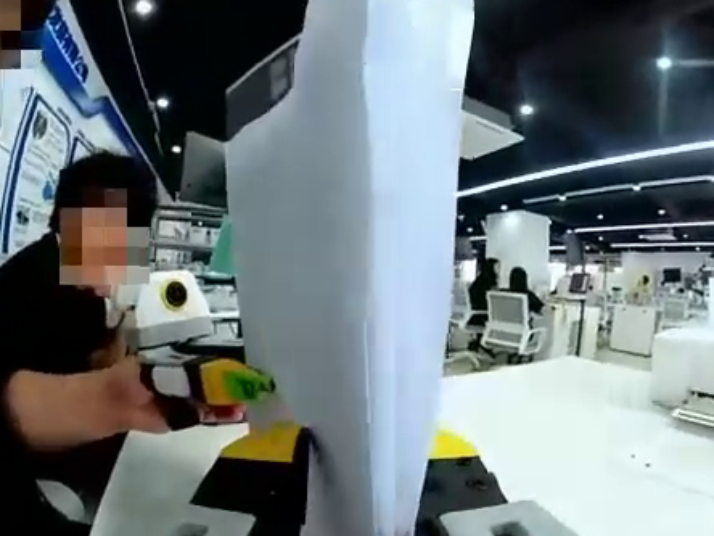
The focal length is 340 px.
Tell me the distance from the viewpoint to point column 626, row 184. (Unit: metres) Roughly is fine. 3.91 m
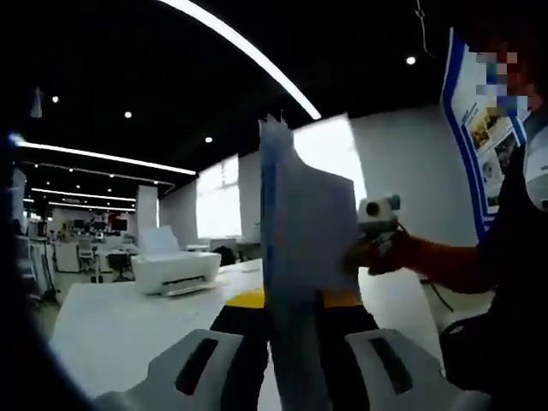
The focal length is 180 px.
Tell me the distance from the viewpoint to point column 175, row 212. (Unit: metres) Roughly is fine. 5.11 m
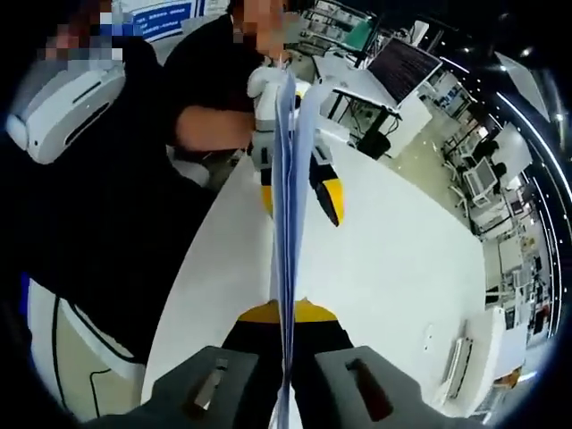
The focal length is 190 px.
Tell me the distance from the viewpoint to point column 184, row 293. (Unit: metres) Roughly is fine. 0.25 m
